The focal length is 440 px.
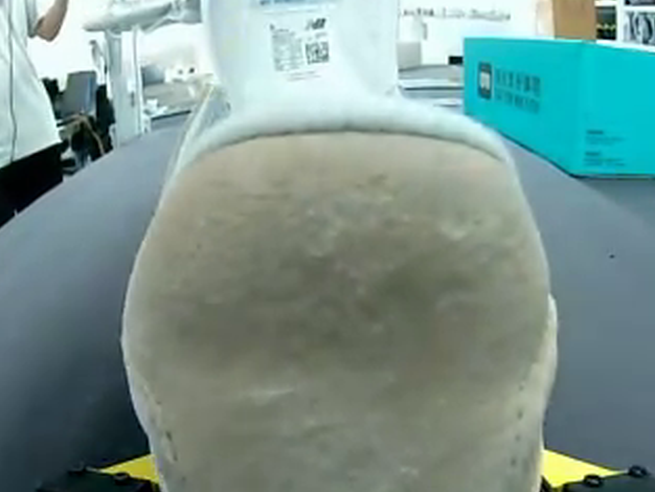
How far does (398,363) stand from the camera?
54 millimetres

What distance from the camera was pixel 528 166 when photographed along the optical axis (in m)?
0.426

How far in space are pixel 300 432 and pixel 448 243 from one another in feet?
0.102

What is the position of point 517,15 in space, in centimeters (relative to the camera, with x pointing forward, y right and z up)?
(367.4, 183.4, 235.6)

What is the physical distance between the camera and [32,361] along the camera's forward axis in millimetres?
204

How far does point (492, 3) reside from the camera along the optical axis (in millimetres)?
3863

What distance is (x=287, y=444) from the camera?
2.11 inches

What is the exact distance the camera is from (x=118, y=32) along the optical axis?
1.676 metres

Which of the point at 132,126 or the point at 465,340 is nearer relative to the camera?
the point at 465,340

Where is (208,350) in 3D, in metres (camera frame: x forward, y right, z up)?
(0.056, -0.016, -0.014)

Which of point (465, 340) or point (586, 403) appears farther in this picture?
point (586, 403)

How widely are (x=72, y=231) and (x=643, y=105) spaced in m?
0.590

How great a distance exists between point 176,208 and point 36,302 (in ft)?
0.935

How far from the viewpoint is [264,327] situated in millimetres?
54

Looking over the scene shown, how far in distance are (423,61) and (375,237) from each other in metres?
2.450

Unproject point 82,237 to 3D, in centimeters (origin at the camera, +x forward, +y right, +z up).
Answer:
(36.6, -22.9, 1.2)

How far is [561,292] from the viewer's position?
0.216 meters

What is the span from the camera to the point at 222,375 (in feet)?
0.182

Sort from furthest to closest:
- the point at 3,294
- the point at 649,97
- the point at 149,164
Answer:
the point at 149,164 > the point at 649,97 > the point at 3,294

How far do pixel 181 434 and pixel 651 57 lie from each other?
1.612 ft

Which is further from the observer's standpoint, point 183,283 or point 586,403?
point 586,403

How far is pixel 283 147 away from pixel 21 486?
177 millimetres

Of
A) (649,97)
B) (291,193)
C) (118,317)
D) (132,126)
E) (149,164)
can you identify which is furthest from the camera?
(132,126)
